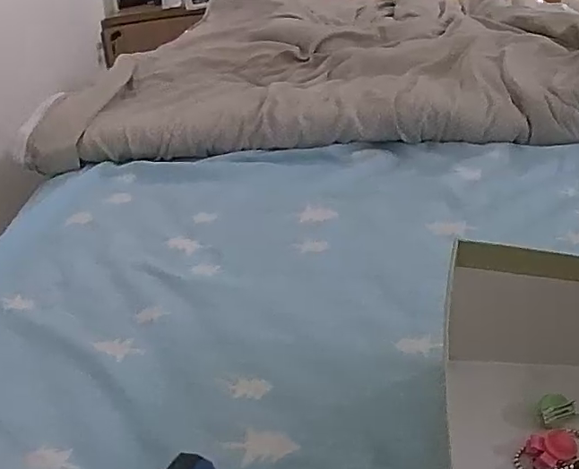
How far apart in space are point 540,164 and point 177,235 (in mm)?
414

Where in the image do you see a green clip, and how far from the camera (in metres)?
(557, 409), 0.313 metres

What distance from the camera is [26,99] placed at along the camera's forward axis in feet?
4.091

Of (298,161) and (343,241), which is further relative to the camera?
(298,161)

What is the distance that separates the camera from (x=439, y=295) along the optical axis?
43.5cm

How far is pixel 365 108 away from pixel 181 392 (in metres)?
0.402

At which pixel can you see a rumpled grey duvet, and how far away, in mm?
(457, 87), 672 mm

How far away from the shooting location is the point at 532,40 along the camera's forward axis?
2.593ft

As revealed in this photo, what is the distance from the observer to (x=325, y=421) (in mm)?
347

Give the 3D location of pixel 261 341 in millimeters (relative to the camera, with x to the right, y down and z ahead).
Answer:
(-23, 80, 416)

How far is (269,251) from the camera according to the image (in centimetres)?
51.1

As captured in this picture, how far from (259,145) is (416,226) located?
0.235 meters

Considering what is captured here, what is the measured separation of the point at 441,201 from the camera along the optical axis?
1.811 feet

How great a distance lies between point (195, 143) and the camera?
2.201 ft

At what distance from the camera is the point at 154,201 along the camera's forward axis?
1.995ft

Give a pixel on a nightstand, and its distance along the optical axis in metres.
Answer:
(143, 24), 1.461 metres

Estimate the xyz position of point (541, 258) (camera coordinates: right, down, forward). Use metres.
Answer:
(0.147, 0.012, 0.299)

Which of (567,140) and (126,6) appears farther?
(126,6)

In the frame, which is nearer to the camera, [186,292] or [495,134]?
[186,292]

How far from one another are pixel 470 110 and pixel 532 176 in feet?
0.385
